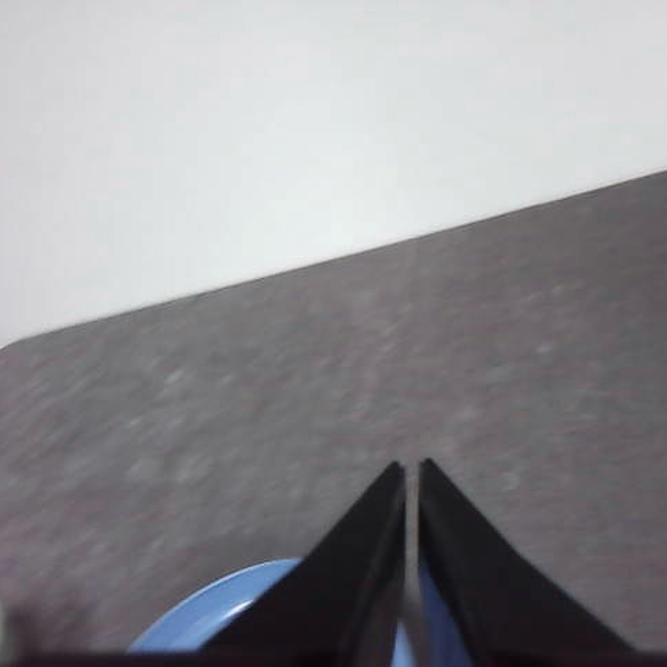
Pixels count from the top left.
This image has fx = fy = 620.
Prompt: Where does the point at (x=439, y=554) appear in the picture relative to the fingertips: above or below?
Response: In the picture, the point at (x=439, y=554) is below the fingertips.

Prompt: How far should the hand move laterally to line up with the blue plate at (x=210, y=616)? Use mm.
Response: 123 millimetres left, roughly.

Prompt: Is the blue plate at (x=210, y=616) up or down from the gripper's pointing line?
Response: Move down.

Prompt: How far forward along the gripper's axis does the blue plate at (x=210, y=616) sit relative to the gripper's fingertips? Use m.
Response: The blue plate at (x=210, y=616): 0.196 metres.

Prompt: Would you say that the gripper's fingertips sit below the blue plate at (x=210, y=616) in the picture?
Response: No.

